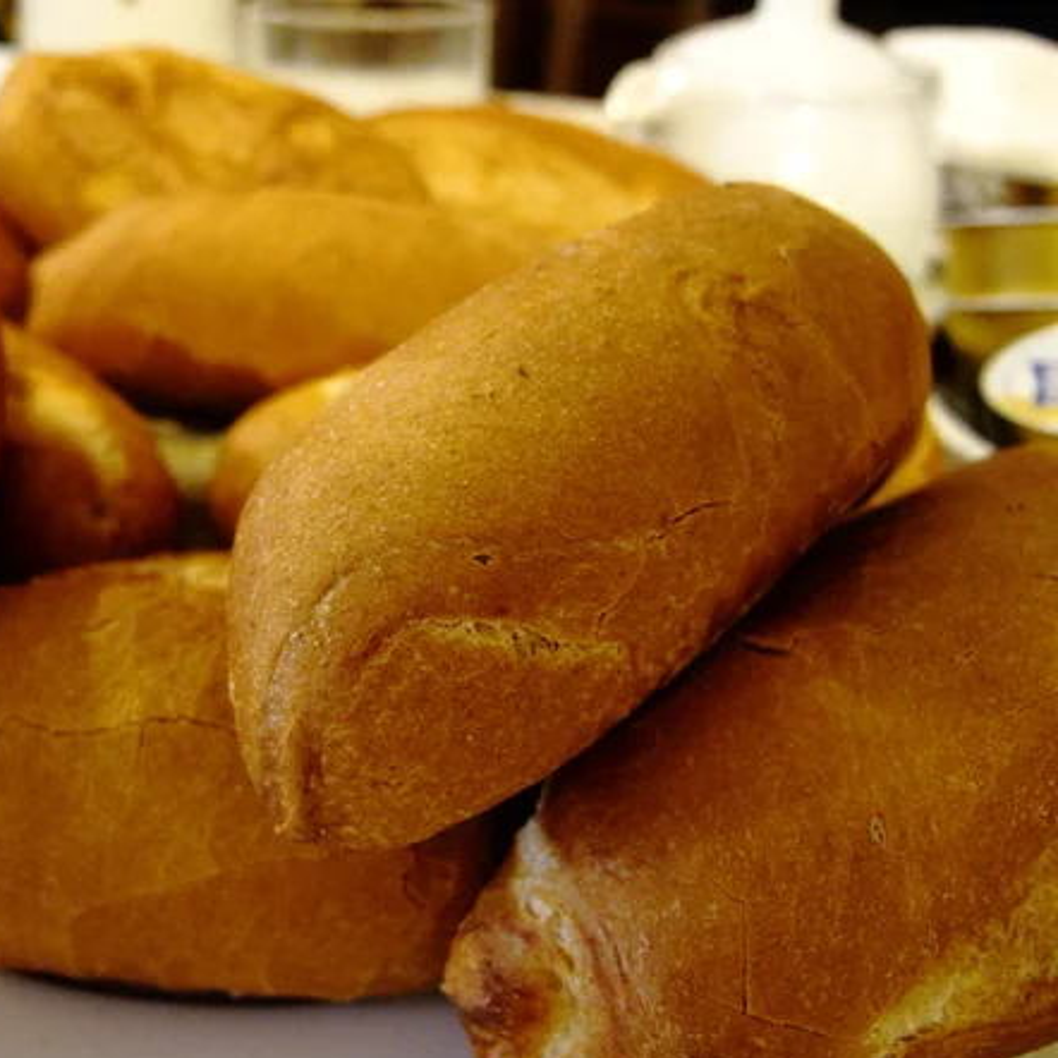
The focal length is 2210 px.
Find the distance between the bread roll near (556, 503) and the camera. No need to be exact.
29 centimeters.
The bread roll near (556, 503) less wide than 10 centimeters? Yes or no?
Yes.
